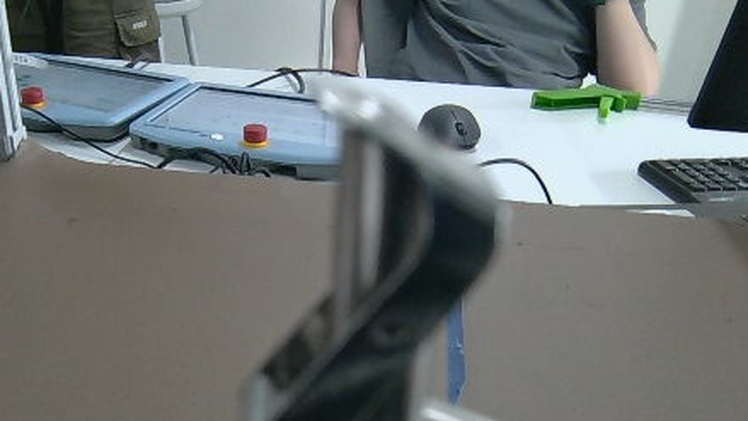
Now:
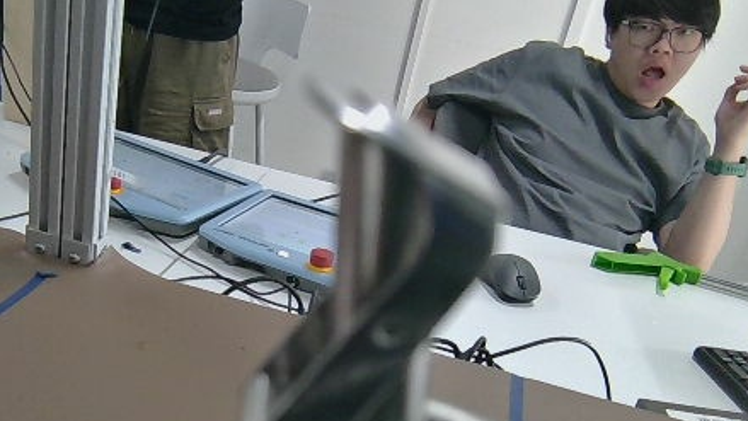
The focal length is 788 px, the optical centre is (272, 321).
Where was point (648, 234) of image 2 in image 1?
[589, 77]
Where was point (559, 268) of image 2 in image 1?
[500, 114]
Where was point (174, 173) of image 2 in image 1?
[98, 80]
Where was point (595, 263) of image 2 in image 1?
[535, 104]
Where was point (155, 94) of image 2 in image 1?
[74, 15]
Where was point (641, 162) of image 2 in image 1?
[570, 4]
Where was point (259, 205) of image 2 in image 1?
[189, 97]
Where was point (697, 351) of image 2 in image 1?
[641, 166]
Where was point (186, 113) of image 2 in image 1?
[110, 30]
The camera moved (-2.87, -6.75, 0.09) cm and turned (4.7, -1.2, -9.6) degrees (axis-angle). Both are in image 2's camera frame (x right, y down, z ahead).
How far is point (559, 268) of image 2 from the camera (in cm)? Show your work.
Match in image 1: (500, 114)
Lens distortion: small
Without the rotation = (500, 114) rotated by (-4.7, 1.2, 9.6) degrees = (540, 222)
Parallax in y = 222 - 268 = -46 px
Pixels from centre = 222 - 321 = -99 px
Depth = (focal length * move down - pixels from centre * move ahead) / parallax = (788 * (-6.75) - (-99) * 0.09) / (-46) = (-5319 - (-8.91)) / (-46) = -5310.09 / (-46) = 115.4 cm
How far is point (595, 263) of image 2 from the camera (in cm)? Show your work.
Match in image 1: (535, 104)
Lens distortion: small
Without the rotation = (535, 104) rotated by (-4.7, 1.2, 9.6) degrees = (576, 218)
Parallax in y = 218 - 263 = -45 px
Pixels from centre = 218 - 321 = -103 px
Depth = (focal length * move down - pixels from centre * move ahead) / parallax = (788 * (-6.75) - (-103) * 0.09) / (-45) = (-5319 - (-9.27)) / (-45) = -5309.73 / (-45) = 118.0 cm
